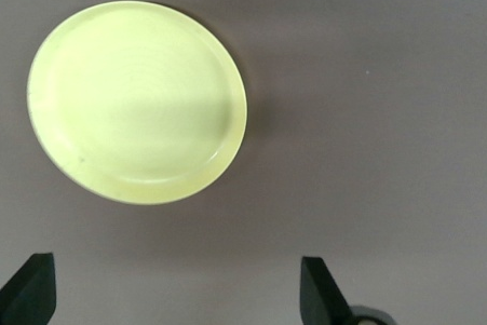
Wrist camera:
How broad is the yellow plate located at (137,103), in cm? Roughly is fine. 19
